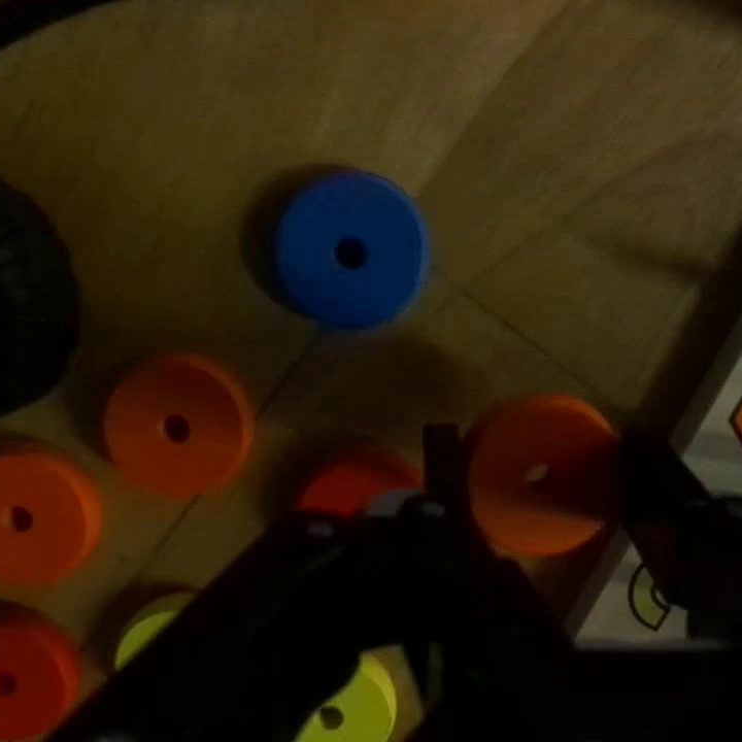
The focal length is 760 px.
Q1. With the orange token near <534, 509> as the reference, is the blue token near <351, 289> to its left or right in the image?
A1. left

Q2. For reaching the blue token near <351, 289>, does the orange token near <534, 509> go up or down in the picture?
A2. up

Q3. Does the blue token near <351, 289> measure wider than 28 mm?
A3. yes

